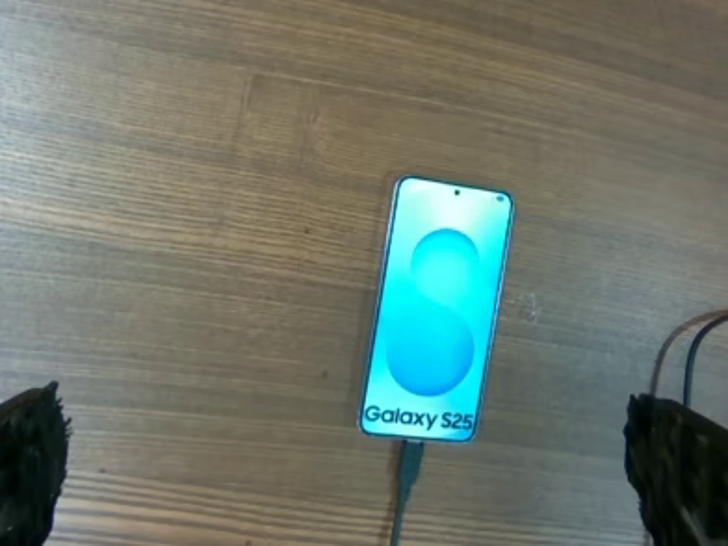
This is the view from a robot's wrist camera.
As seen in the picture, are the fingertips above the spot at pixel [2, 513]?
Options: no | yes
yes
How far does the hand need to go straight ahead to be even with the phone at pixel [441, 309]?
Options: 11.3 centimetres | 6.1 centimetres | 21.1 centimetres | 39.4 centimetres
21.1 centimetres
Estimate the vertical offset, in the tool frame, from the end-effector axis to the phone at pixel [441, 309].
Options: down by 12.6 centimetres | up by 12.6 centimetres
down by 12.6 centimetres
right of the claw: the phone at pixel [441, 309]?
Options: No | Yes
Yes
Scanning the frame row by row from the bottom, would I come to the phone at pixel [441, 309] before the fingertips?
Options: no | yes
no
